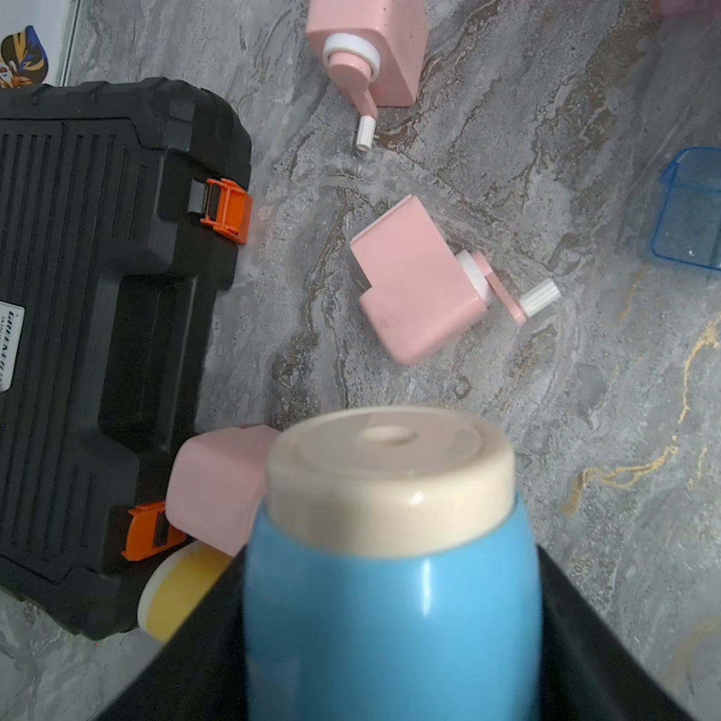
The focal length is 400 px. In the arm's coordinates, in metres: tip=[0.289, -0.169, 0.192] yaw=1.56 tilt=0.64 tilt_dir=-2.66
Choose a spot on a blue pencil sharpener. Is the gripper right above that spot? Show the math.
Blue pencil sharpener: at (391, 593)
Going straight down, the gripper lands at: (397, 569)
Offset right in the image ≈ 0.012 m
Offset up in the image ≈ 0.013 m, after correcting for the viewing angle (in raw pixels, the point is below the landing spot)
Image right, in the arm's axes = (cos(yaw), sin(yaw)) = (cos(1.56), sin(1.56)) = (0.011, 1.000)
Image up, in the arm's axes = (-sin(yaw), cos(yaw)) = (-1.000, 0.011)
Move = offset right * image right + offset up * image up = 0.012 * (0.011, 1.000) + 0.013 * (-1.000, 0.011) = (-0.013, 0.012) m
Target = tip + move = (0.289, -0.169) + (-0.013, 0.012) = (0.276, -0.157) m
Length of the move = sqrt((-0.013)^2 + 0.012^2) = 0.018 m
Lined up (within 0.02 m)? 0.018 < 0.02, so yes
